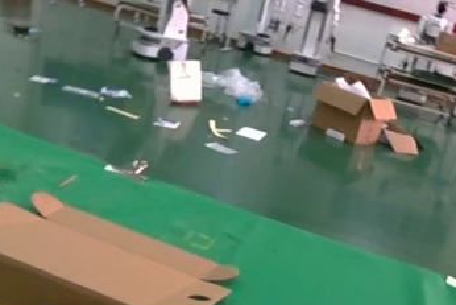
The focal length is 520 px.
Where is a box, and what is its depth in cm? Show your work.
Pixel: (357, 116)
Opposite edges: (316, 105), (382, 125)
Apparent size = √((382 - 316)² + (125 - 105)²) = 69 px
True size ≈ 58.4 cm
Depth = focal length · true size / apparent size = 520 · 58.4 / 69 = 440.1 cm
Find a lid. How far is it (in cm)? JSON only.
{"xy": [103, 258], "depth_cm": 59.1}
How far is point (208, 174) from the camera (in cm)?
306.2
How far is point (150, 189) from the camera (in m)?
0.83
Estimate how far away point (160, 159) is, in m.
3.09
